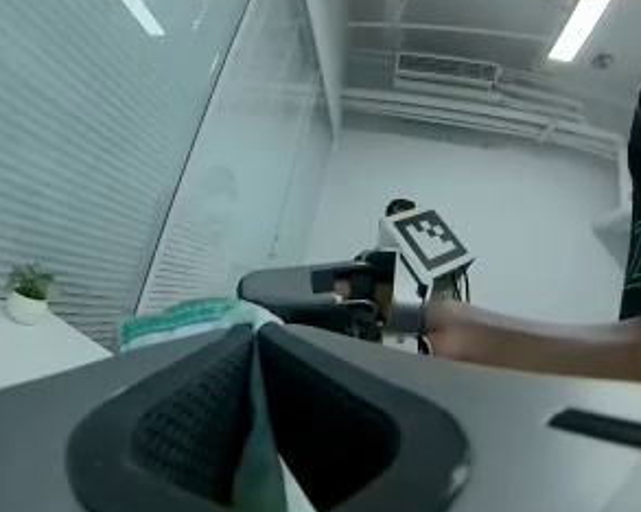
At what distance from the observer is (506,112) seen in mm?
2594

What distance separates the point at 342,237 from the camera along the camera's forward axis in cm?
299.4

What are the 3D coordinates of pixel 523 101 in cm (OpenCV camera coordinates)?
(183.6, -120.4, 255.5)

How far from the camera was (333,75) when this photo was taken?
7.702 feet

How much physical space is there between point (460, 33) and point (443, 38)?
164mm

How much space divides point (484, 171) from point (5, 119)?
347.2 centimetres

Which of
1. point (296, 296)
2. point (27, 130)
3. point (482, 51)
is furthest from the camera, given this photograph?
point (482, 51)

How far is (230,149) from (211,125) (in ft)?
0.570

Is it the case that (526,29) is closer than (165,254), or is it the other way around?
(165,254)

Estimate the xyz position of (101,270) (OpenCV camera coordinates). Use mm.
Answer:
(-477, 56, 650)

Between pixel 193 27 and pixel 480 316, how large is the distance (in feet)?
2.839

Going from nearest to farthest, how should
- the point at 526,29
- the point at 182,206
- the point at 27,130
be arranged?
the point at 27,130 → the point at 182,206 → the point at 526,29

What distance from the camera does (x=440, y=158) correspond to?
10.187 feet

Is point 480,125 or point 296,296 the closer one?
point 296,296

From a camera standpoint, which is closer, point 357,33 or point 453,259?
point 453,259

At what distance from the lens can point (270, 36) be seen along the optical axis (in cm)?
111.5

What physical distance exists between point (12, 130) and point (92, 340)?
526 mm

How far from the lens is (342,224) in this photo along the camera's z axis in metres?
3.009

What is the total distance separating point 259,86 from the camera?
1151 mm

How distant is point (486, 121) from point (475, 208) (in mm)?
791

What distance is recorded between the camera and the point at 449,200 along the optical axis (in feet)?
10.004

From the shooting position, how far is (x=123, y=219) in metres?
0.668

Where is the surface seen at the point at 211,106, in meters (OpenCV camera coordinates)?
(-0.312, -0.429, 0.852)
